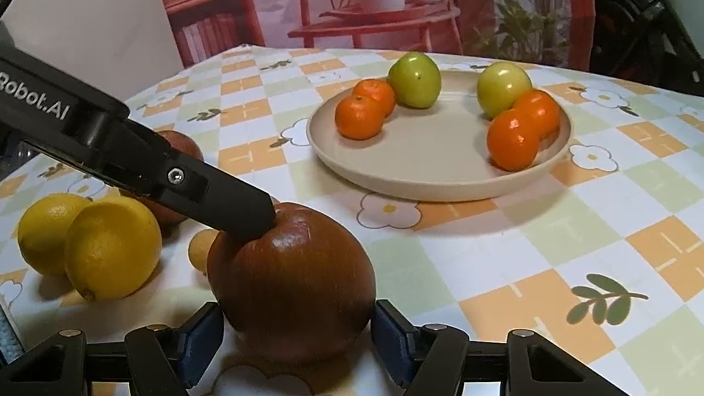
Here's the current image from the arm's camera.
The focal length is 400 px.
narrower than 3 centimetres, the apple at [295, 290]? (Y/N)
N

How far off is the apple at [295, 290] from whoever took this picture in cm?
11.8 centimetres

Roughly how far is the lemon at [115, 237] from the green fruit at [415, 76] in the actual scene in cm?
25.6 centimetres

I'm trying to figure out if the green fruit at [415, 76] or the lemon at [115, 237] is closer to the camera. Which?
the lemon

